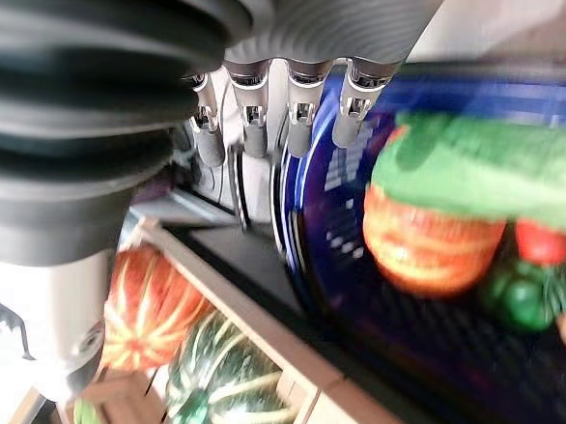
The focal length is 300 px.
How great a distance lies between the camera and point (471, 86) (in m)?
0.22

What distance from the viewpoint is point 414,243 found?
0.32 metres

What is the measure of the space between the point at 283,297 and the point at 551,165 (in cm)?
32.0

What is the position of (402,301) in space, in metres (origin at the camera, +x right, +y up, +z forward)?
(0.163, -0.123, 0.419)

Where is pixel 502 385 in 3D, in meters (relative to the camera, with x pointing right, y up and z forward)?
(0.233, -0.185, 0.323)

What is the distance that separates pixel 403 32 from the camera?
0.281 feet

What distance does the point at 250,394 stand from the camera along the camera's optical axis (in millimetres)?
337

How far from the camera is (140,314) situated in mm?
449

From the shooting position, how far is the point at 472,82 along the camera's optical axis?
218 millimetres

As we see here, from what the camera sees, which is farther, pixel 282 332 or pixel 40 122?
pixel 282 332

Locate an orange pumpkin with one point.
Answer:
(142,308)

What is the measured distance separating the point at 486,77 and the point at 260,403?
0.36 meters

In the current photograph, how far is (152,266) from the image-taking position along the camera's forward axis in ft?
1.54

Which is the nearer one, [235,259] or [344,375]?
[344,375]

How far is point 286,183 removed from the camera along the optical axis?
352 millimetres

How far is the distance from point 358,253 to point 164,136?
1.345ft

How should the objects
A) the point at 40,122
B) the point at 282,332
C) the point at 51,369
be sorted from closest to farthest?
the point at 40,122 < the point at 51,369 < the point at 282,332

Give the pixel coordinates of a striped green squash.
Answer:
(224, 386)

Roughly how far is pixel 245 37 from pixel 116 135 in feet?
0.12
